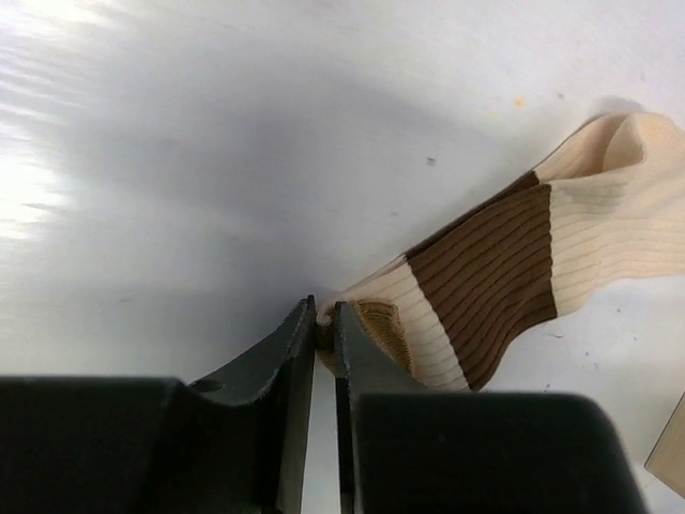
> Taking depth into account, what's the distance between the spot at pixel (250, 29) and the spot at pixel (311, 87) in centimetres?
2.3 cm.
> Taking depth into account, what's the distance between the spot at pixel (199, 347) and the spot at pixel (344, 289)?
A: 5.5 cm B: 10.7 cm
A
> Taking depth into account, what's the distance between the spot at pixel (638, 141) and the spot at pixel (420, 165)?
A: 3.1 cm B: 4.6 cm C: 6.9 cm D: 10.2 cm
D
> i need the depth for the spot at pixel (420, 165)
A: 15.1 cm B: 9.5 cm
A
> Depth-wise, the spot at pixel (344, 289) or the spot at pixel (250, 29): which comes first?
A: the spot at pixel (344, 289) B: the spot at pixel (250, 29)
B
